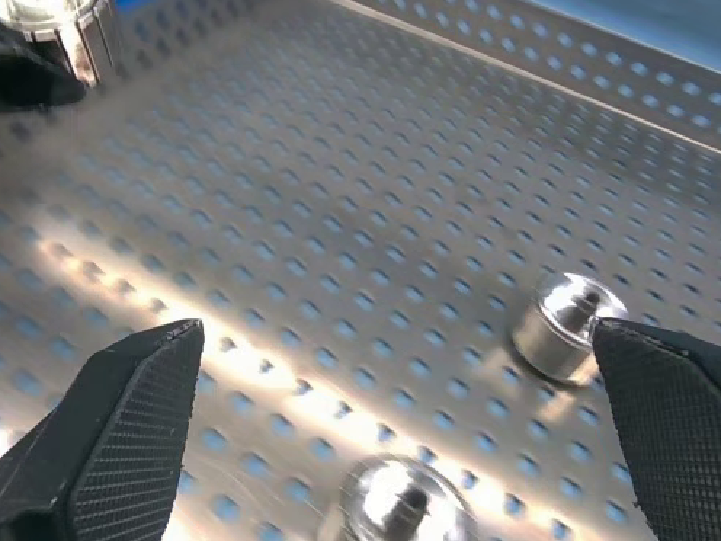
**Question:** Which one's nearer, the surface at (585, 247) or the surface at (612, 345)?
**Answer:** the surface at (612, 345)

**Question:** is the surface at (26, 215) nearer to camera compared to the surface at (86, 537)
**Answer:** no

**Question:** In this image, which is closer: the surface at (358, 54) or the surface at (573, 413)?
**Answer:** the surface at (573, 413)

